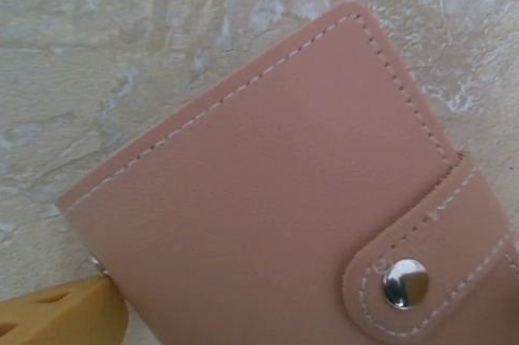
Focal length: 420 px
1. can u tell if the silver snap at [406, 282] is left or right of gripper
Right, as far as I can tell.
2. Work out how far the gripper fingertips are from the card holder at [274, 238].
Around 21 millimeters, I'd say.
